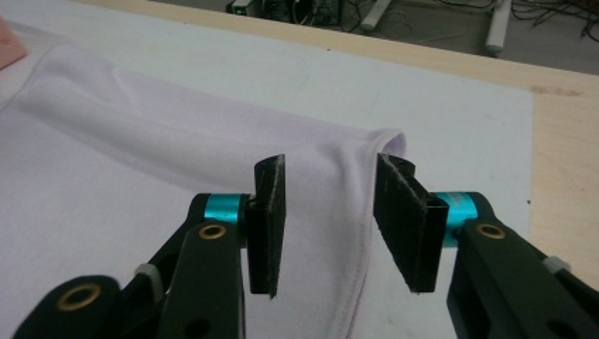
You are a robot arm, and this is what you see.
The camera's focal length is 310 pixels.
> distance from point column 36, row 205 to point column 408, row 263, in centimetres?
26.6 centimetres
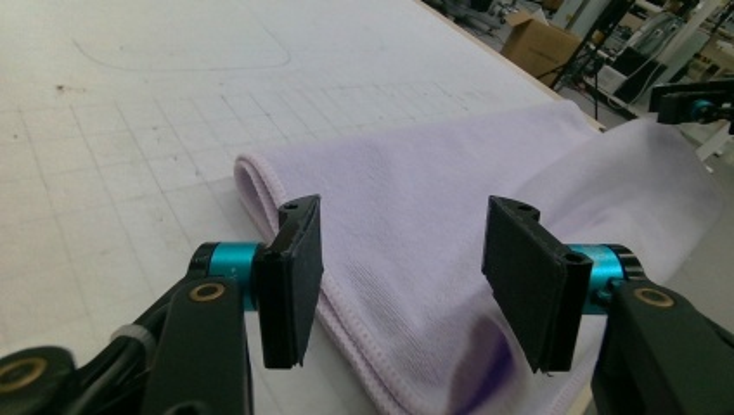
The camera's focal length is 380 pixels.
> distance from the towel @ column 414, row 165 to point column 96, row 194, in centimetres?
17.4 centimetres
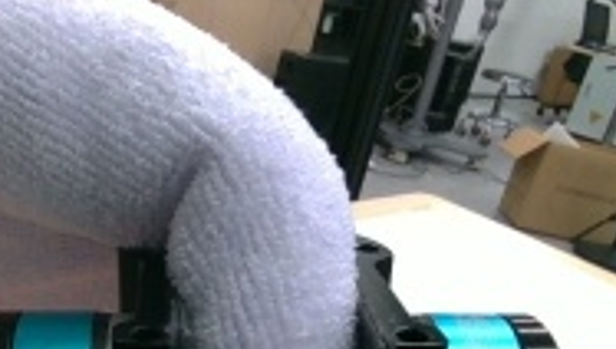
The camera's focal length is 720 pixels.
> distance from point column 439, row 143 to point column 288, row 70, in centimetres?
107.4 centimetres
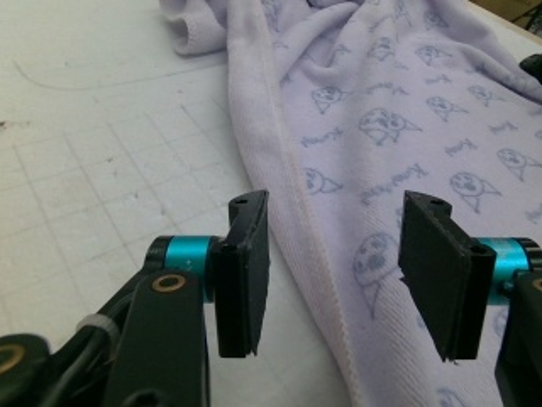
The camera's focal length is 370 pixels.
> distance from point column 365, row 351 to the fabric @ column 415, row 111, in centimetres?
17.7 centimetres
